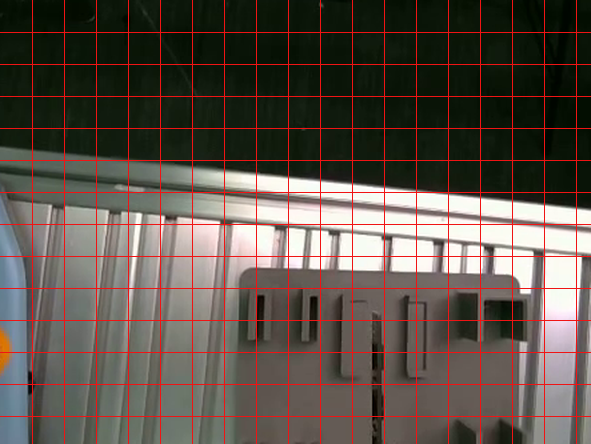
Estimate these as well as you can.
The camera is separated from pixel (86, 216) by 0.389m.
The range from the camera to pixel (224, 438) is 0.370m.
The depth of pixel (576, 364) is 0.377m.
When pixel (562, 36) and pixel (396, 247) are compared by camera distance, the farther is pixel (562, 36).
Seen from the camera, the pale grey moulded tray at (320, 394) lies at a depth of 0.368m.
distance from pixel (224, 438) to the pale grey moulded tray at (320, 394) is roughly 0.075m
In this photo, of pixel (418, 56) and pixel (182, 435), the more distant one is pixel (418, 56).
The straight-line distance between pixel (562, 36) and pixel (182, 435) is 1.073m.
